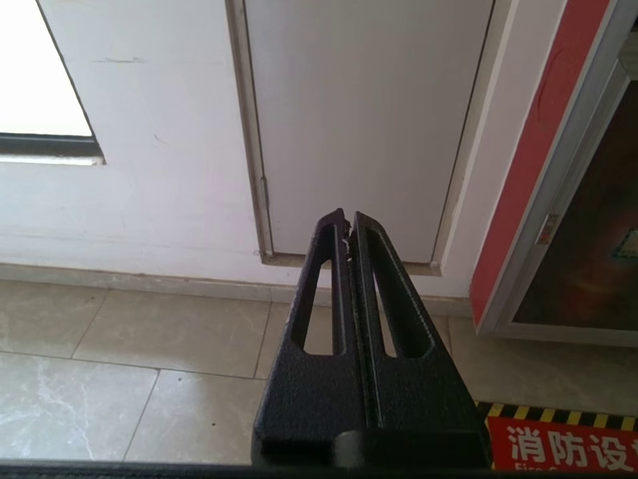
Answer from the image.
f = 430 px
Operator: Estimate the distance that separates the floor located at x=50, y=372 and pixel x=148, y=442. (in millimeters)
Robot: 424mm
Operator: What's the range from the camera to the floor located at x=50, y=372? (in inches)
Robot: Roughly 52.0in.
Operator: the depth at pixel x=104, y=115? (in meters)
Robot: It's 1.074m away.
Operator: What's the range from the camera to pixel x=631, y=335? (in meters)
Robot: The depth is 1.162m.
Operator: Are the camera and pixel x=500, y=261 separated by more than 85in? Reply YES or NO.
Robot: NO
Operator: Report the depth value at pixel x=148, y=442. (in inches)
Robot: That's 46.1in.
